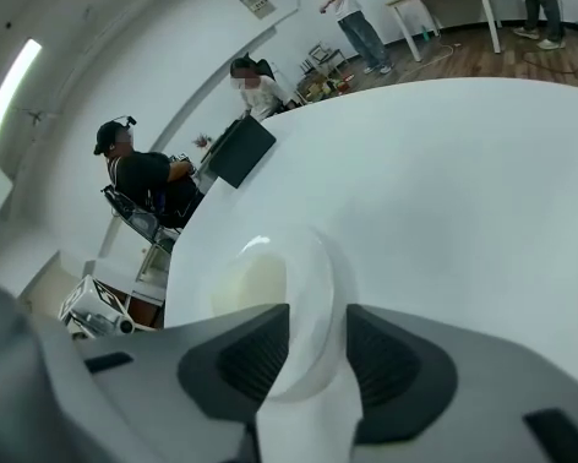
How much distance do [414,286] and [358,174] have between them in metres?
0.11

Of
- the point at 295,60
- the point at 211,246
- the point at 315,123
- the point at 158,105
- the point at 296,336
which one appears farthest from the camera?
the point at 295,60

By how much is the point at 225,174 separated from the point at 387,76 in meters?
2.33

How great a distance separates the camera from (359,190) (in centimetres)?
14.6

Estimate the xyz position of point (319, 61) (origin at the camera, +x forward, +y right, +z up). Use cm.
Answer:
(236.9, 43.5, 285.7)

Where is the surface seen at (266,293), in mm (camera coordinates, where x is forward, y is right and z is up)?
(171, -22, -58)

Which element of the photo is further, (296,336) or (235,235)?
(235,235)

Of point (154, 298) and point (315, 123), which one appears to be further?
point (154, 298)

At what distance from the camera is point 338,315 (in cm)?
11.3

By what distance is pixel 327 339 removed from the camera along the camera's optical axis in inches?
4.32

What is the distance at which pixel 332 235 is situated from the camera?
0.480 ft

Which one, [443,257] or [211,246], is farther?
[211,246]

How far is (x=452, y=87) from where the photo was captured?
10.9cm

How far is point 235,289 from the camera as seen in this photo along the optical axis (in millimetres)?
212

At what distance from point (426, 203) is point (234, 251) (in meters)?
0.23

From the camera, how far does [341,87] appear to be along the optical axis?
2.03 metres

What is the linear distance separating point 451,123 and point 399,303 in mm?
147

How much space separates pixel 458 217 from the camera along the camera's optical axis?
81 millimetres

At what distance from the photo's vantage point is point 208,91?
2.08 meters

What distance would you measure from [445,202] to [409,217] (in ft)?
0.08

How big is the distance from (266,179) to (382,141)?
19.5 centimetres

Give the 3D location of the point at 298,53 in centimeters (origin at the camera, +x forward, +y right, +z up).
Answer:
(231.5, 7.0, 297.7)

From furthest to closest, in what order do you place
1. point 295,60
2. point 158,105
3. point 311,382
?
1. point 295,60
2. point 158,105
3. point 311,382
